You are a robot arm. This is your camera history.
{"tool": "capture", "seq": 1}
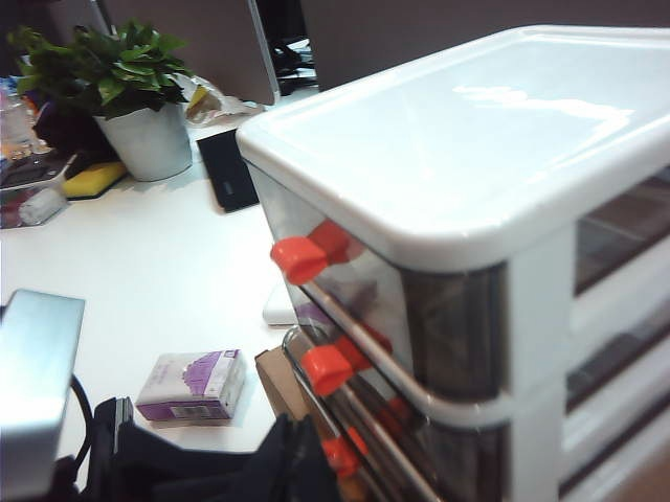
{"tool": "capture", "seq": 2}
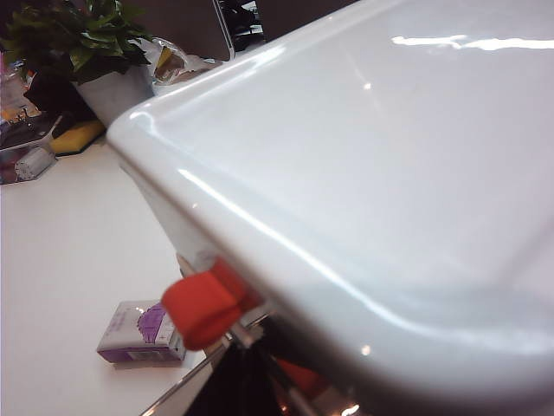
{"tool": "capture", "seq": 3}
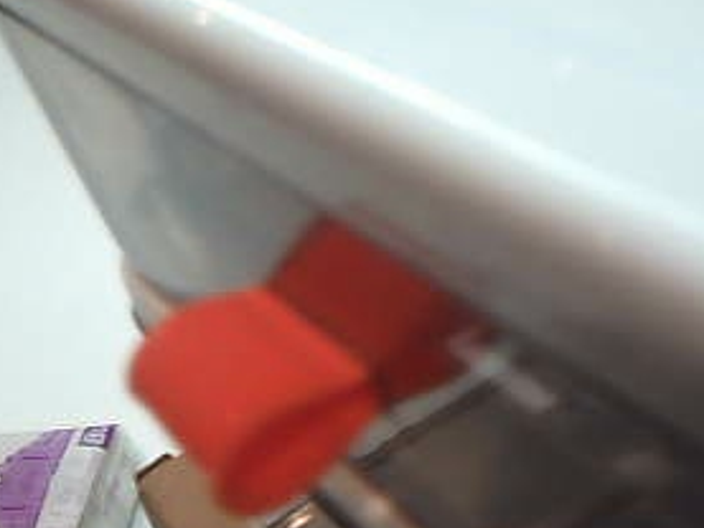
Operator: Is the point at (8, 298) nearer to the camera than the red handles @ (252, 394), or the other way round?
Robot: The red handles @ (252, 394).
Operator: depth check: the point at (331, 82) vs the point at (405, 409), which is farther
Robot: The point at (405, 409).
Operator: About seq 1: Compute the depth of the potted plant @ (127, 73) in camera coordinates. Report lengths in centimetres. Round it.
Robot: 74 cm.
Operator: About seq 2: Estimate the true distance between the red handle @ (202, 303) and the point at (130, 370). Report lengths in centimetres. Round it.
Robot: 32 cm.
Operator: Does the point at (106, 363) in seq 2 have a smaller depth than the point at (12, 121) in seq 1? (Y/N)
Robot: Y.
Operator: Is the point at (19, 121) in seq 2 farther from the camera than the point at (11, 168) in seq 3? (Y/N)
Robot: Y.
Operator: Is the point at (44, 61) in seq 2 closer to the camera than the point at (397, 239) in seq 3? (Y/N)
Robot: N.
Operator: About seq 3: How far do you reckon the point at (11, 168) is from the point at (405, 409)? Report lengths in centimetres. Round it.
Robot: 53 cm.
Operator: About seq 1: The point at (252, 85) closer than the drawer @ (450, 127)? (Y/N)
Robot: N.
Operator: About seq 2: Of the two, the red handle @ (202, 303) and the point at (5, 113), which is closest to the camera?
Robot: The red handle @ (202, 303).
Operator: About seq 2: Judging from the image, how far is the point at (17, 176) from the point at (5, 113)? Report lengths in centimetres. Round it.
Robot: 40 cm.
